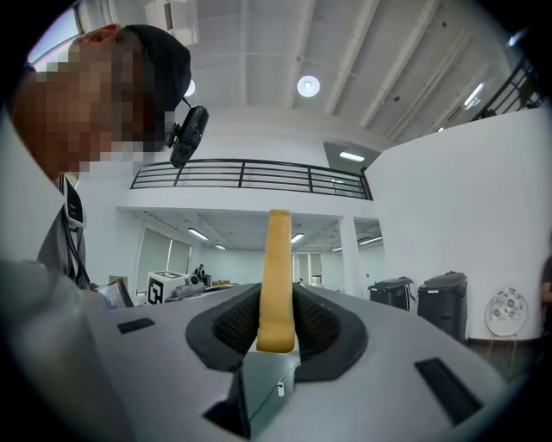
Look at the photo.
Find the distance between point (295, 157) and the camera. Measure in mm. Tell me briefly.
Along the camera's viewing axis, point (295, 157) is 3163 millimetres out.

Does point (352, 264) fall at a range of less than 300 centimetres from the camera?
yes

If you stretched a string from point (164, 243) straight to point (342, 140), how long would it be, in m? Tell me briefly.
Measured in 3D, the distance from point (164, 243) to point (342, 140) is 7.212 metres.

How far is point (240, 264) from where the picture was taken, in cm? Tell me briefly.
The camera sees point (240, 264) at a depth of 702.0 centimetres.

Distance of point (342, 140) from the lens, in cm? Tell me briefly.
Point (342, 140) has a depth from the camera of 343.3 centimetres.

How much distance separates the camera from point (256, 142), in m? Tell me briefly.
Point (256, 142) appears at a camera distance of 3.201 metres.

